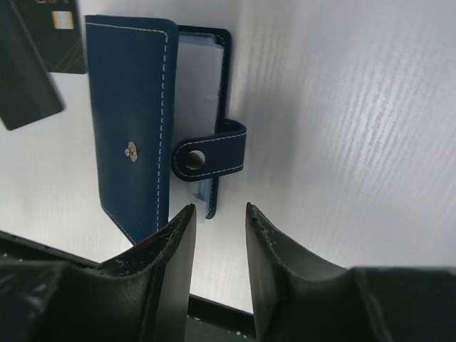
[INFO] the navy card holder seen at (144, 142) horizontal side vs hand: left
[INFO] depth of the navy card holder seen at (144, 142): 11 cm
